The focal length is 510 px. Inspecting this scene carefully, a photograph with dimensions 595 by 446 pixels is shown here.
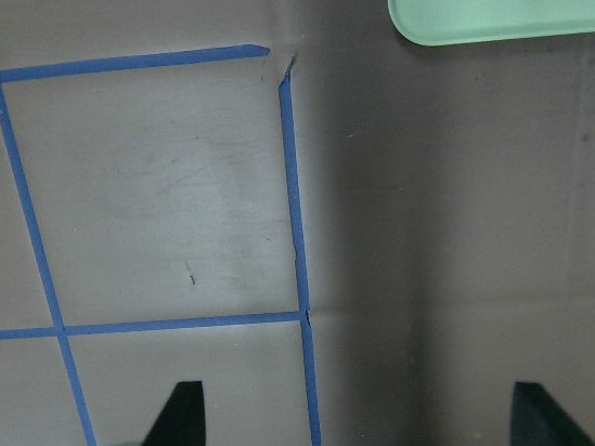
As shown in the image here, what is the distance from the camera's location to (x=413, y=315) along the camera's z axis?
0.476 metres

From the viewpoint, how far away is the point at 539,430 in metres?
0.114

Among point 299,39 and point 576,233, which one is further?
point 576,233

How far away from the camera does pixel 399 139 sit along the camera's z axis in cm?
42.5

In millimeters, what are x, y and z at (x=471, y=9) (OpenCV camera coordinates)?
(134, -165, 389)

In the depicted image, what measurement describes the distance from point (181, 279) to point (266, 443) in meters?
0.203

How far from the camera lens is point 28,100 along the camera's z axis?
1.413ft

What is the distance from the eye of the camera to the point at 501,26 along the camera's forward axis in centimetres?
39.1

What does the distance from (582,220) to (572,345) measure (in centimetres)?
12.7

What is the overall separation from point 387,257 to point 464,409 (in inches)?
7.35

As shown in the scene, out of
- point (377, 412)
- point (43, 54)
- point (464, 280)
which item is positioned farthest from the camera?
point (377, 412)

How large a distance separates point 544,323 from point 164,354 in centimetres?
36.8

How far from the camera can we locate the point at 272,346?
19.52 inches

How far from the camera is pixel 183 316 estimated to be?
19.30 inches

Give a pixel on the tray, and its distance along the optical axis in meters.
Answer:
[498,15], 0.389 meters

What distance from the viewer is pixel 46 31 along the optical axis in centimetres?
41.2

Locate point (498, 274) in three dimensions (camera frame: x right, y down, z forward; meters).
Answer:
(0.183, 0.047, 0.458)
